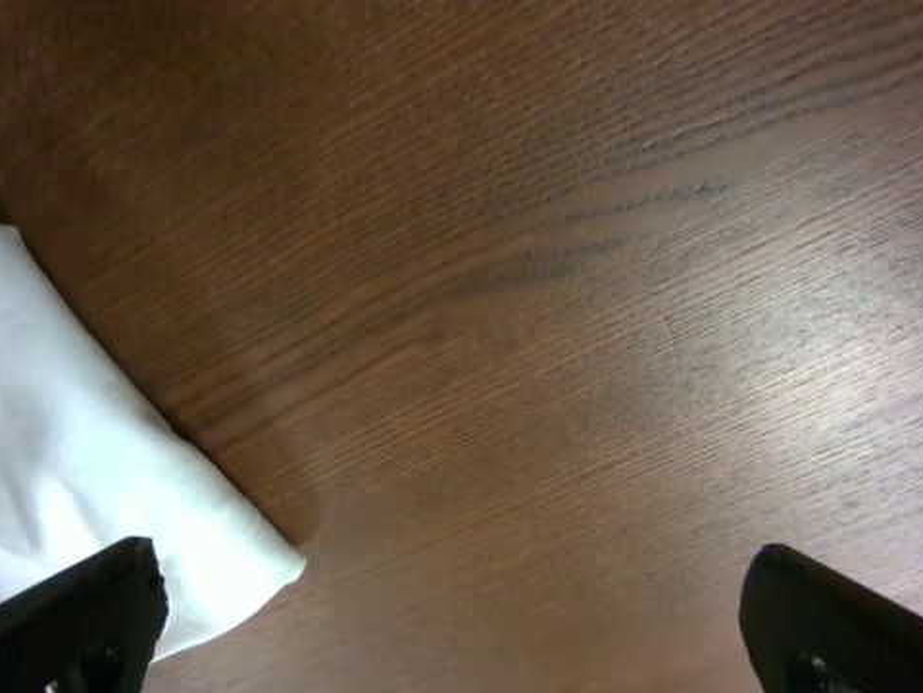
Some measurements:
From fingertips to the white fabric at (16, 461), what's the distance? A rough figure will do.
20 cm
